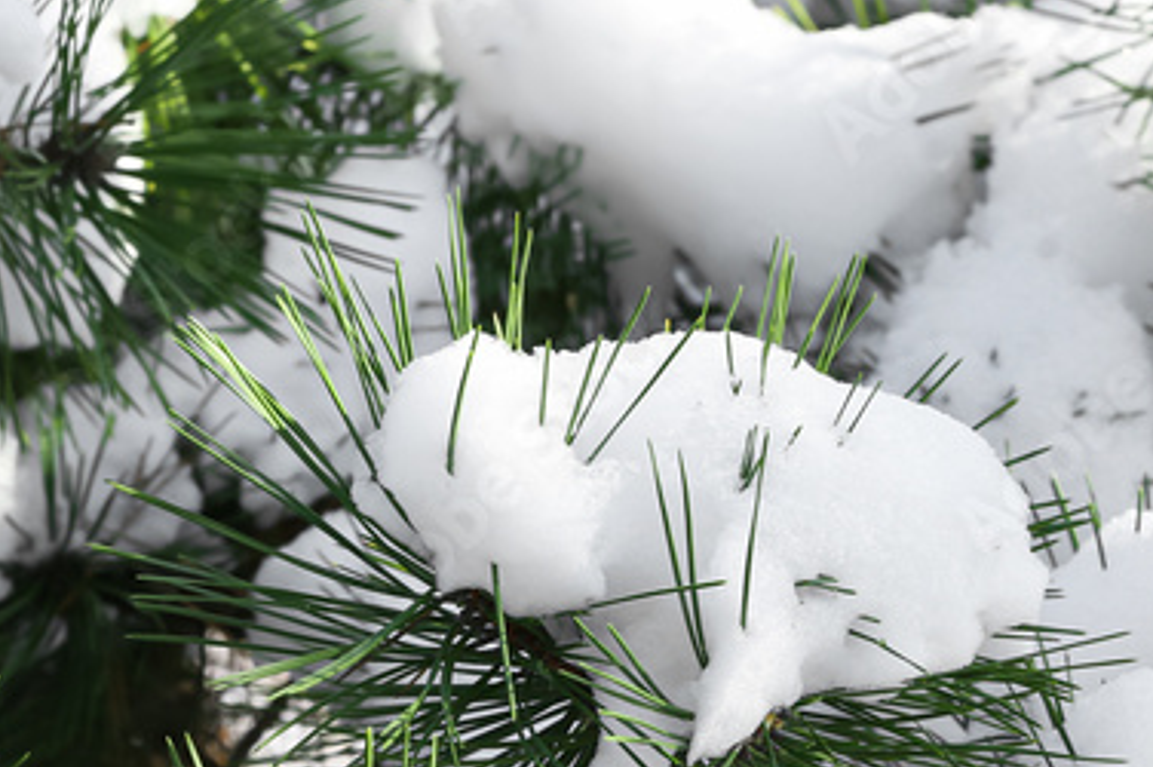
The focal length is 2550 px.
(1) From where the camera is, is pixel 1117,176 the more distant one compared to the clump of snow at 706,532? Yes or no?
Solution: yes
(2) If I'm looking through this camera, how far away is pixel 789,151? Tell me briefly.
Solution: Estimated at 942mm.
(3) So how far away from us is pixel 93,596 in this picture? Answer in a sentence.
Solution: The depth is 924mm.
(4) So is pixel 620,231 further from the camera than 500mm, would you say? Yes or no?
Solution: yes
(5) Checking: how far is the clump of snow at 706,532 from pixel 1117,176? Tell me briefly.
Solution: 435mm or so.
